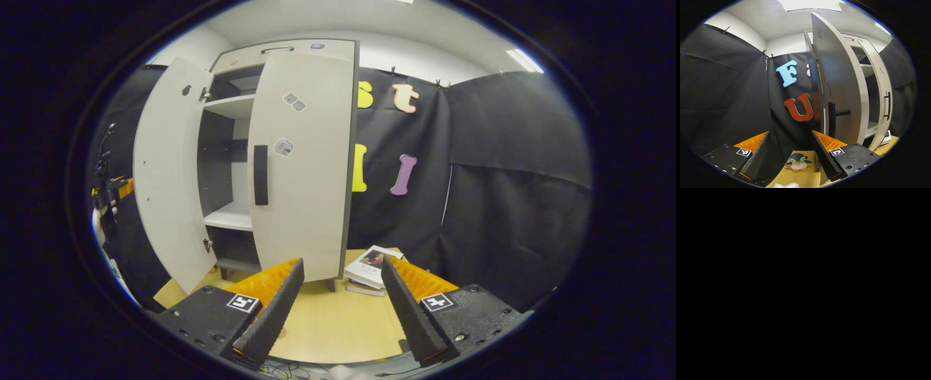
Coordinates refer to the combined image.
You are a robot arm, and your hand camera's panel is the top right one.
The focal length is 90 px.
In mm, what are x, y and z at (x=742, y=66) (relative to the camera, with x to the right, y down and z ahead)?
(-512, -272, 517)

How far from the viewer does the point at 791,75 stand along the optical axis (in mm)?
898

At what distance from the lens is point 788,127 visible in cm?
86.4

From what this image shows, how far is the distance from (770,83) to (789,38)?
3.708ft

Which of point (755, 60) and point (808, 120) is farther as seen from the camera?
point (808, 120)

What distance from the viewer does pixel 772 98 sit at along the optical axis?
0.856 metres

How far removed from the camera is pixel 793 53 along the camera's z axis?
915mm

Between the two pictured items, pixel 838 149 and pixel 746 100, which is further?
pixel 746 100

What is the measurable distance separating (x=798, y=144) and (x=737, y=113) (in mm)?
814

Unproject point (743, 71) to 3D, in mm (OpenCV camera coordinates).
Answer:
(-506, -223, 534)

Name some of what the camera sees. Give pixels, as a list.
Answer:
- toy penguin [797,162]
- desk [804,177]

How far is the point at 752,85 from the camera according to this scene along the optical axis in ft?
2.062

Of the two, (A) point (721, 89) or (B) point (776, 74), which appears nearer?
(A) point (721, 89)

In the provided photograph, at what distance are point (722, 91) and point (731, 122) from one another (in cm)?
25.6

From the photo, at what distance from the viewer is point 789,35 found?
4.104ft

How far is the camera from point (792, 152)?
851mm

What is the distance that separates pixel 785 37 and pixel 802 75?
3.684 ft

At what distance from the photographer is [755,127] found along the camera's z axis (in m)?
0.583
